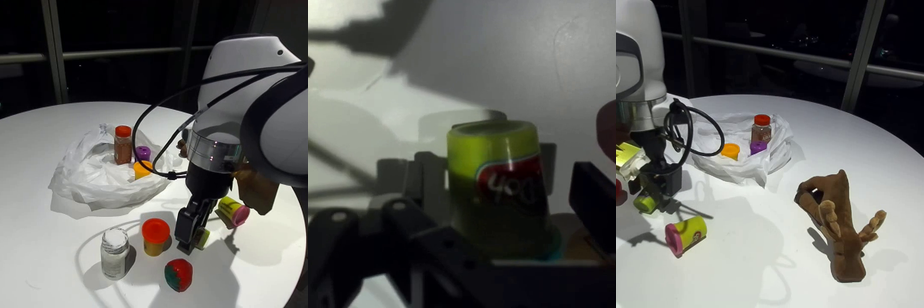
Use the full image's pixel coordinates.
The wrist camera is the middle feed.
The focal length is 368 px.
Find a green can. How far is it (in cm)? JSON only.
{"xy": [502, 193], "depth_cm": 13.9}
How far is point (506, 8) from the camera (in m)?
0.160
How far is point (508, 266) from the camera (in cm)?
9.7
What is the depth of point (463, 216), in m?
0.147
